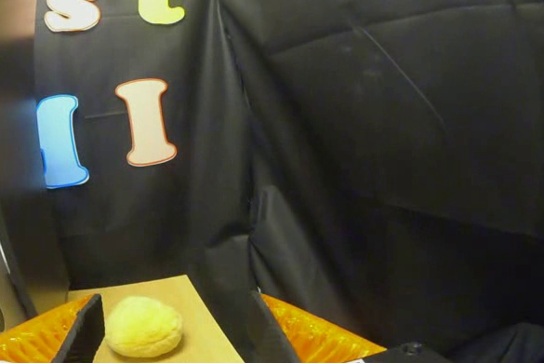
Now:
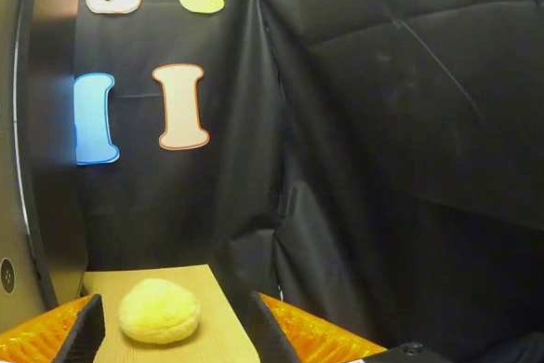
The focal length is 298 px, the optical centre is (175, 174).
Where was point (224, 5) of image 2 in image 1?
[185, 14]
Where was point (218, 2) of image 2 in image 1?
[179, 12]
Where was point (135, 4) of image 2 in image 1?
[94, 19]
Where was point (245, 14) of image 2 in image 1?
[205, 22]
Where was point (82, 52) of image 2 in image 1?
[42, 74]
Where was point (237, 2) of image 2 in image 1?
[198, 10]
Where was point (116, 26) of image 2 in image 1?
[76, 44]
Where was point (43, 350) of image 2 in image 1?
on the gripper
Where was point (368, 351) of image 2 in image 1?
on the gripper
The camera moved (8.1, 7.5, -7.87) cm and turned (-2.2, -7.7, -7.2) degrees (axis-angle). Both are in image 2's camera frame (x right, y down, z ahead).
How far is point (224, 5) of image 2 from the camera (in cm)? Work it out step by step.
In image 1: (185, 14)
Lens distortion: too large to triangulate
Estimated depth ≈ 104.8 cm
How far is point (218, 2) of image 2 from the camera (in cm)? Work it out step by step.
In image 1: (179, 12)
Lens distortion: too large to triangulate
Estimated depth ≈ 103.9 cm
